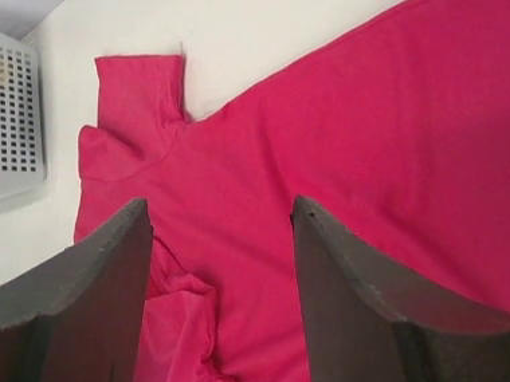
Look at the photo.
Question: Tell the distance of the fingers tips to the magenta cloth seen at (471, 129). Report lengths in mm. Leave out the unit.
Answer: 192

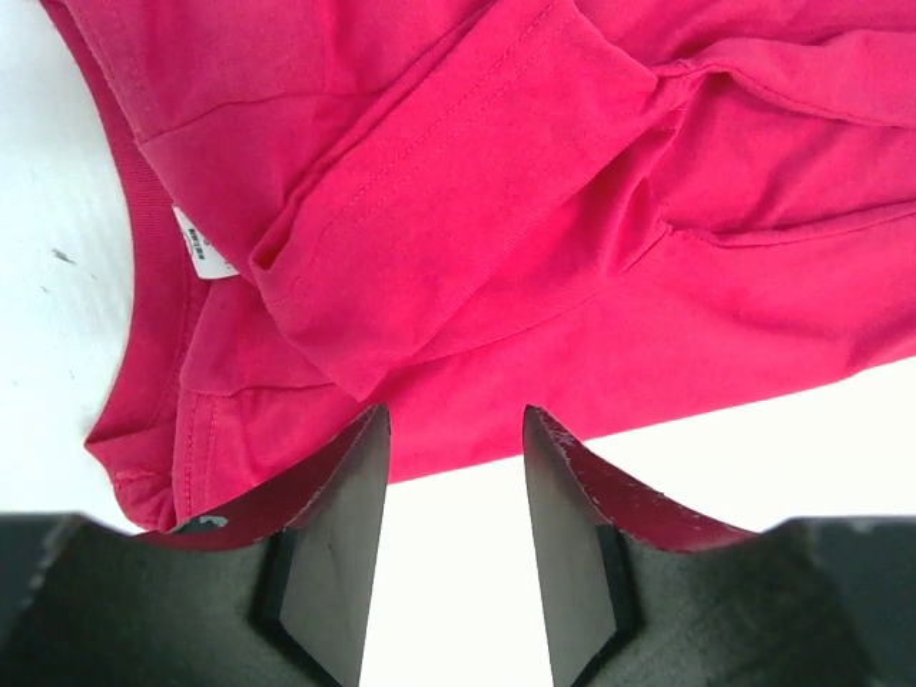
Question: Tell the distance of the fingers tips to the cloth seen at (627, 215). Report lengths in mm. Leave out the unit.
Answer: 132

